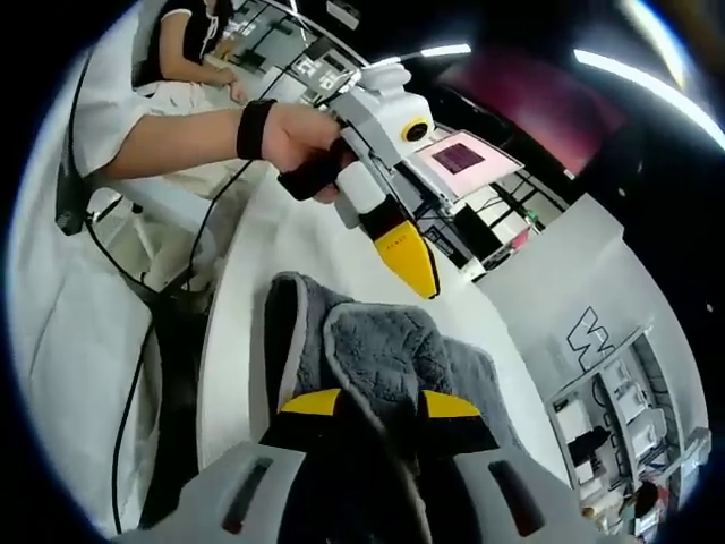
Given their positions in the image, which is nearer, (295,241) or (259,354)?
(259,354)

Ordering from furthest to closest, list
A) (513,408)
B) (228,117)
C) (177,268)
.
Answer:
(513,408)
(177,268)
(228,117)

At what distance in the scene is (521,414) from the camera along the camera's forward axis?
1.437 feet

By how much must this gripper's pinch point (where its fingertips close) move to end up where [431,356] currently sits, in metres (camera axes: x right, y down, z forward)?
(0.032, 0.004, 0.058)

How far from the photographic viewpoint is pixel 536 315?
2.246 m

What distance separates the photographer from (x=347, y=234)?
0.310 metres

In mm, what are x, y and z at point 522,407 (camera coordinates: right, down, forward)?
(381, 325, 481)

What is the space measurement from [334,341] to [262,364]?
0.153 ft

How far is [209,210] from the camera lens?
26.6 centimetres

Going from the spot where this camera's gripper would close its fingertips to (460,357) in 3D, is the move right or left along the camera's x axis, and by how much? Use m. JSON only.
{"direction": "right", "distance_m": 0.093}

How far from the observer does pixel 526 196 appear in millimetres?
3257

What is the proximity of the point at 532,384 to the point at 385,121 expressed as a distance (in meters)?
1.131

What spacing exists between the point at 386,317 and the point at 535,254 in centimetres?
287.5

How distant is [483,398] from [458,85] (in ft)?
2.882

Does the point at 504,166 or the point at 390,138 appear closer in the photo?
the point at 390,138

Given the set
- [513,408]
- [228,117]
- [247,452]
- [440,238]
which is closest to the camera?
[247,452]

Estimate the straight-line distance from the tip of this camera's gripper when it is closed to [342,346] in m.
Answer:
0.040

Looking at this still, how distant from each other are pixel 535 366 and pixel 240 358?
9.338 ft

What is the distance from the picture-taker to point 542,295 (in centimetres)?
224.0

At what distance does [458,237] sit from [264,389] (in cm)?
260.0

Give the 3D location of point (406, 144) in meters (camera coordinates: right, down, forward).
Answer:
(0.025, -0.122, 0.183)

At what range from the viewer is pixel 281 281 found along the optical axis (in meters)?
0.141

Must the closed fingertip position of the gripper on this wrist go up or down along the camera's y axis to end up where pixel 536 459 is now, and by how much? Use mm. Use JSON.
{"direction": "down", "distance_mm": 345}

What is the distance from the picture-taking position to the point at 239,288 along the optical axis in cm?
13.5

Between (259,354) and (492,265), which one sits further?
(492,265)

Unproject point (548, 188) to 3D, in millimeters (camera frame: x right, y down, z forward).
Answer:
(2847, -1580, 2992)

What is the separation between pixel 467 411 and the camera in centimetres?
8.4
